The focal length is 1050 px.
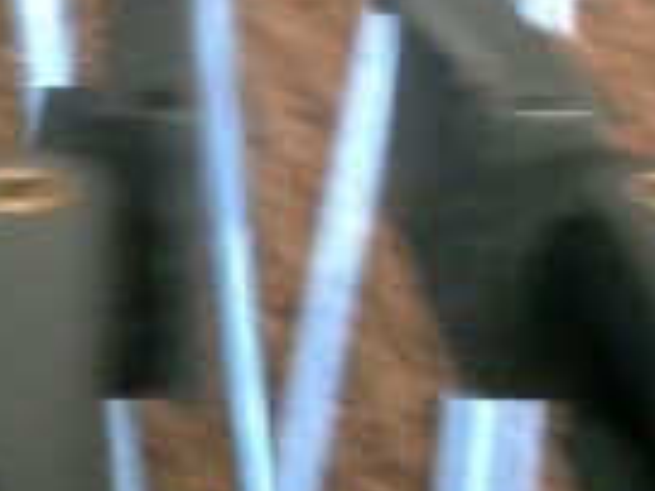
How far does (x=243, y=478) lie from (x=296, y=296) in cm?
3.1

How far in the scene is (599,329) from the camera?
3.14 inches

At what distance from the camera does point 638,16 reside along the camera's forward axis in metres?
0.199

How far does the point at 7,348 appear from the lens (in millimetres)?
62

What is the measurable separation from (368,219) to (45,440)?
131 millimetres

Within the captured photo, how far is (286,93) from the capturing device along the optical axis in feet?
0.610

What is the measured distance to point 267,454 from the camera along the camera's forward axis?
0.572 feet

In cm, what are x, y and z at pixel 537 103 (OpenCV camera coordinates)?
(1.7, -1.2, 8.6)

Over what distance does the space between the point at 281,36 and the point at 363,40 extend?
0.015m

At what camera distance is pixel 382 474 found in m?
0.177

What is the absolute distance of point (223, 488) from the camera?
17.3 centimetres

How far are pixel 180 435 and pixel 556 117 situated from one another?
0.106 m

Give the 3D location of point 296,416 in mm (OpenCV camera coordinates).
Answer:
(-6, 28, 176)

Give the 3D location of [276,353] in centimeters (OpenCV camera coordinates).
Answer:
(-0.9, 1.8, 17.8)

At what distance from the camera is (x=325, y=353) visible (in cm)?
17.9

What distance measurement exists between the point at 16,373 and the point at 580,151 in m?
0.048

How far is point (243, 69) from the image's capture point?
0.185 meters
